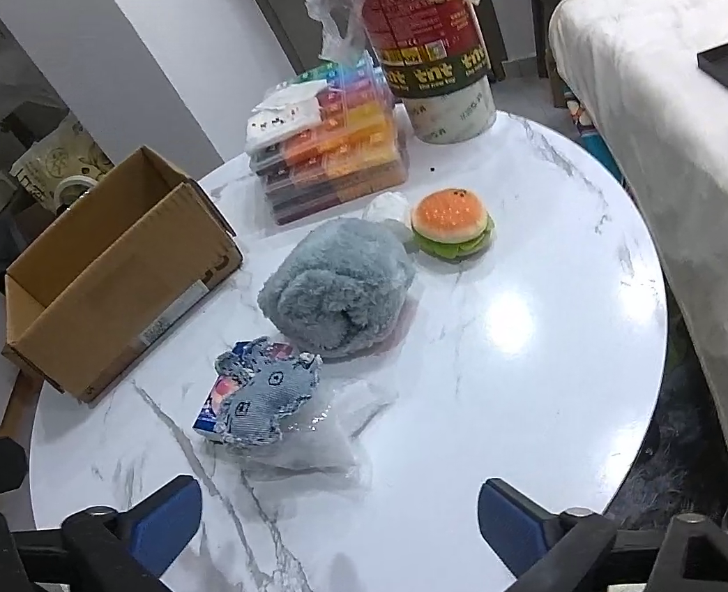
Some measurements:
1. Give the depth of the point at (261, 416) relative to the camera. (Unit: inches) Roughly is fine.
10 in.
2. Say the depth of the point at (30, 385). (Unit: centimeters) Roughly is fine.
169 cm.
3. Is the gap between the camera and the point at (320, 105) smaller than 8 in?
No.
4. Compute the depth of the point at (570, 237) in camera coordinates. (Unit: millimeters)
346 mm.
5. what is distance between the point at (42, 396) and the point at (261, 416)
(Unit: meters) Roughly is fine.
0.34 m.
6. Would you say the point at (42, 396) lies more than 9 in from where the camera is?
Yes.
